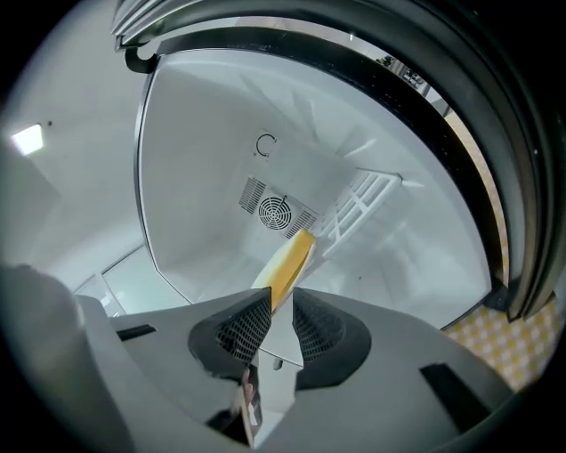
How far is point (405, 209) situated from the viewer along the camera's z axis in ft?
0.681

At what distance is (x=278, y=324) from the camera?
0.936 feet

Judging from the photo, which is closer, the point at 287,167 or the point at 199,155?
the point at 199,155

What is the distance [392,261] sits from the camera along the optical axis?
0.217m

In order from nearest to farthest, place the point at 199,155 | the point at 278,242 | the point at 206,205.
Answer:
the point at 199,155, the point at 206,205, the point at 278,242

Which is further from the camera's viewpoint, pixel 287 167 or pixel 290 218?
pixel 290 218

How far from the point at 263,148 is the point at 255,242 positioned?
0.796ft

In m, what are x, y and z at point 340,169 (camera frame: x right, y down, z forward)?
(0.108, -0.107, 0.232)

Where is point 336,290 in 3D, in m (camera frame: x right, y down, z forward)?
(0.143, 0.170, 0.325)

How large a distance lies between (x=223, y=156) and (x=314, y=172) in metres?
0.178

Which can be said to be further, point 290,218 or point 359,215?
point 290,218

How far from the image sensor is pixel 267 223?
32.9cm

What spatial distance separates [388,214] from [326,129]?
23.3cm

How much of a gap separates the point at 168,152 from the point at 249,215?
0.759ft

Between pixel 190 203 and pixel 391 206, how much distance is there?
0.390 meters

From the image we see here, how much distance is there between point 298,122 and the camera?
0.128 meters

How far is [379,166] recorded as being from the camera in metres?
0.093

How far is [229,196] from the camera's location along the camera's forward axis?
0.327m

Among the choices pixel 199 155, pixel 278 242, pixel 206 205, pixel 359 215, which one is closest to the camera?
pixel 359 215

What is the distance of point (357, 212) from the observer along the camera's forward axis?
0.117 metres

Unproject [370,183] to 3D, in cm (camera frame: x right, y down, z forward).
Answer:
(8.8, -4.3, 11.8)

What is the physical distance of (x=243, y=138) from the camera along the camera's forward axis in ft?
0.787

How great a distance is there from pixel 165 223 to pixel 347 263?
40.0 centimetres
